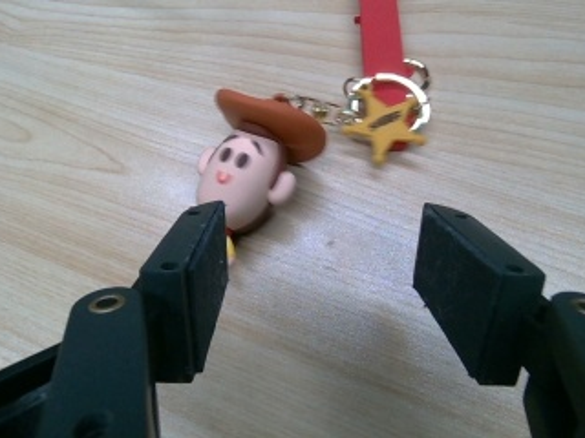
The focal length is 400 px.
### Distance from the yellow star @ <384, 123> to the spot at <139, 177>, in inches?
3.7 in.

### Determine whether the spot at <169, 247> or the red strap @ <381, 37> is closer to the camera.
The spot at <169, 247>.

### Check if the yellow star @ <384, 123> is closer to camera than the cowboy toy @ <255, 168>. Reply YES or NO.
NO.

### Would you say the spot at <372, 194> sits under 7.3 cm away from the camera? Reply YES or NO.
NO.

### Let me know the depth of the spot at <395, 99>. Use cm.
15.4 cm.

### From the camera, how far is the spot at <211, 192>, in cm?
12.3 cm.

